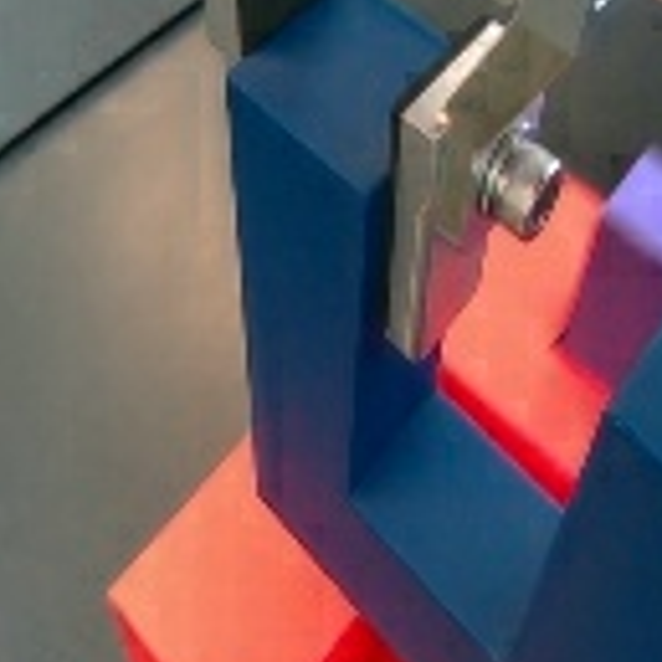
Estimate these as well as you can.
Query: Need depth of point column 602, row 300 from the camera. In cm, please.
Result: 27.9
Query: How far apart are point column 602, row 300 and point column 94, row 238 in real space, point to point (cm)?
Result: 24.6
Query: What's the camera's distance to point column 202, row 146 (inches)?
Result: 17.1
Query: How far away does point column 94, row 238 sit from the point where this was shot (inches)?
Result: 15.8
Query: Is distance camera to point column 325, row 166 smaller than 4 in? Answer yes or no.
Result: No
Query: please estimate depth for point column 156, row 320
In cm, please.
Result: 37.6
